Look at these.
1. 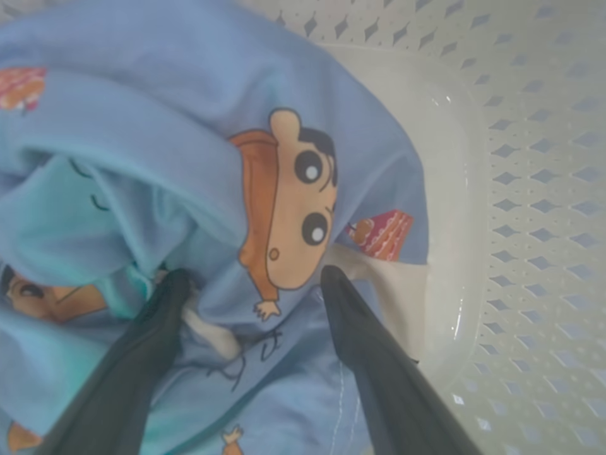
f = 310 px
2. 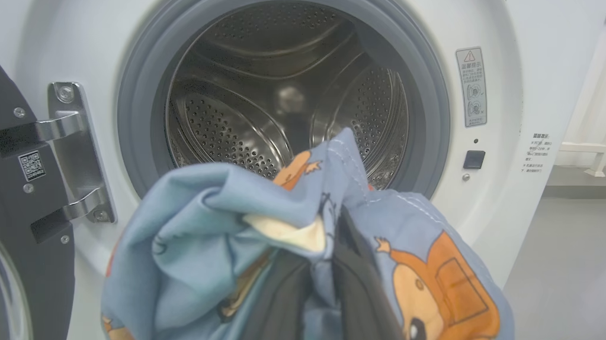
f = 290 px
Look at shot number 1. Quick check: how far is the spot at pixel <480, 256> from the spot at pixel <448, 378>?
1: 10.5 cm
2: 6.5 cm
2
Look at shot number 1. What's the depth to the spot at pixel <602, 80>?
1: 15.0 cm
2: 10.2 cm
2
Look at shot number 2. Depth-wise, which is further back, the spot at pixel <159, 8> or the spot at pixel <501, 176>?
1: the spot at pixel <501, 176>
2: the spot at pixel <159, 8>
1
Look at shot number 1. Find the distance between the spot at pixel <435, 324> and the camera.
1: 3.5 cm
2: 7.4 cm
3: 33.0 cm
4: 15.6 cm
4
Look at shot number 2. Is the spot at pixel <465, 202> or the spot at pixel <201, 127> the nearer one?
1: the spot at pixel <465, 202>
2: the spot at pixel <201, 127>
1
